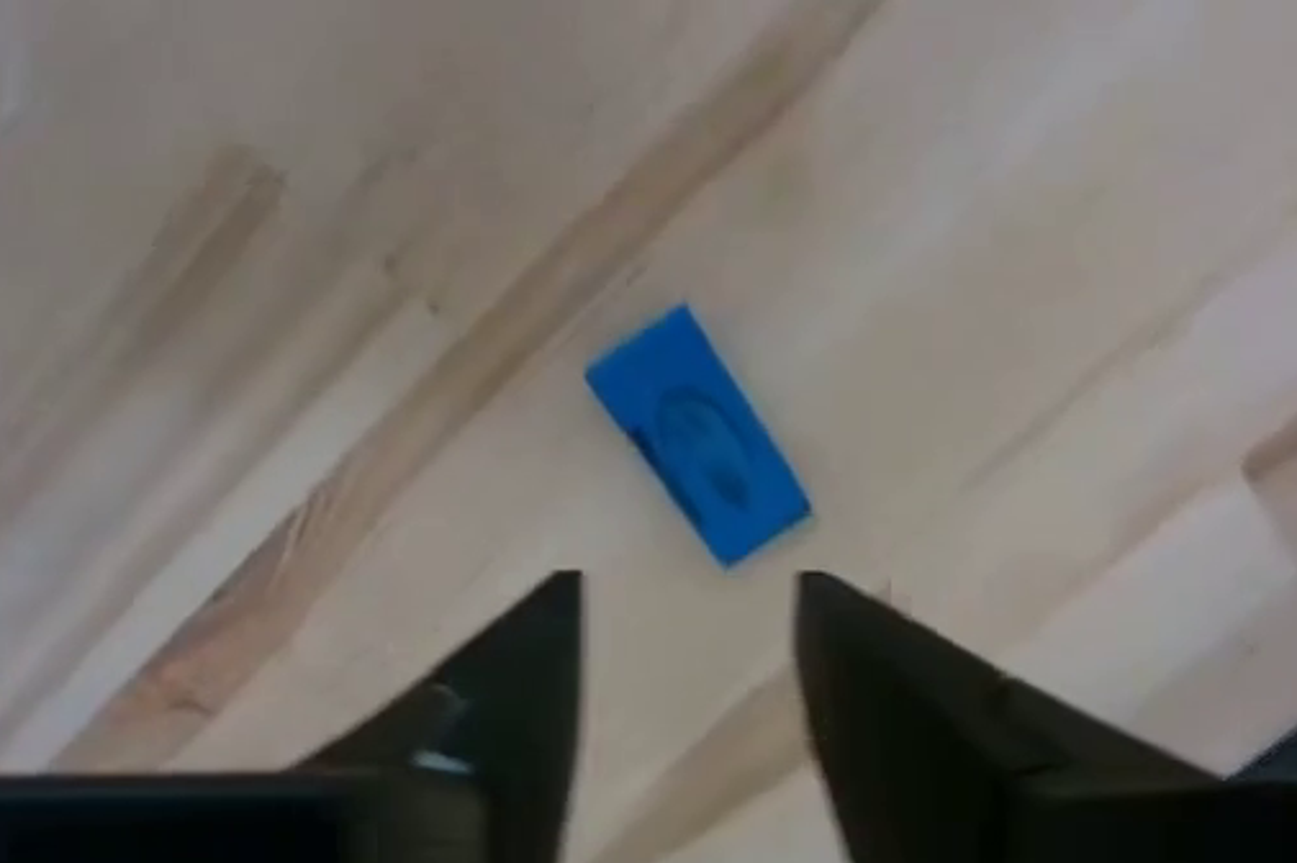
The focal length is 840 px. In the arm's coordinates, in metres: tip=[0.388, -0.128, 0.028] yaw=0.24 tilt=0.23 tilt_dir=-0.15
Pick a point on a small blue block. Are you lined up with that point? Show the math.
Small blue block: pixel (661, 383)
Going straight down, the gripper lands at: (641, 486)
Gap right in the picture ≈ 0.003 m
Gap up in the picture ≈ 0.020 m
Picture right, in the arm's axes = (cos(yaw), sin(yaw)) = (cos(0.24), sin(0.24)) = (0.971, 0.238)
Picture up, in the arm's axes = (-sin(yaw), cos(yaw)) = (-0.238, 0.971)
Move = gap right × picture right + gap up × picture up = 0.003 × (0.971, 0.238) + 0.020 × (-0.238, 0.971) = (-0.002, 0.020) m
Target = tip + move = (0.388, -0.128) + (-0.002, 0.020) = (0.386, -0.108) m
Length of the move = √((-0.002)² + 0.020²) = 0.02010 m
Lined up (within 0.02 m)? 0.02010 ≥ 0.02, so no
